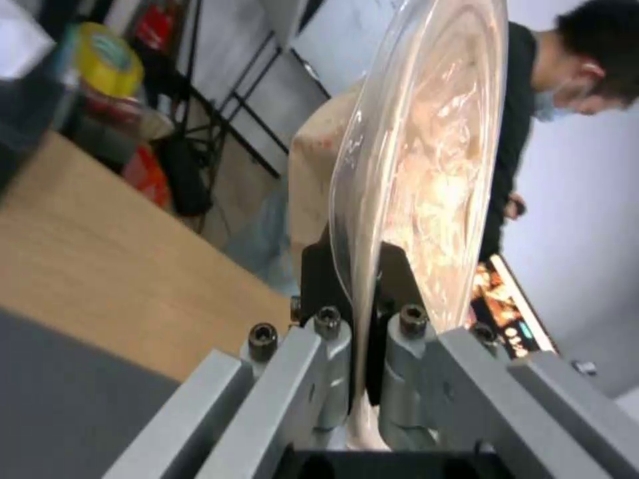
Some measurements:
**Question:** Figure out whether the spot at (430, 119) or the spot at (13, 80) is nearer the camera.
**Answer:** The spot at (430, 119) is closer to the camera.

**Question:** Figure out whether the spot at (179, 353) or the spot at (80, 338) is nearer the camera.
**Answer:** The spot at (80, 338) is closer to the camera.

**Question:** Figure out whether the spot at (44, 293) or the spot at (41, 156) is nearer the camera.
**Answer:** The spot at (44, 293) is closer to the camera.

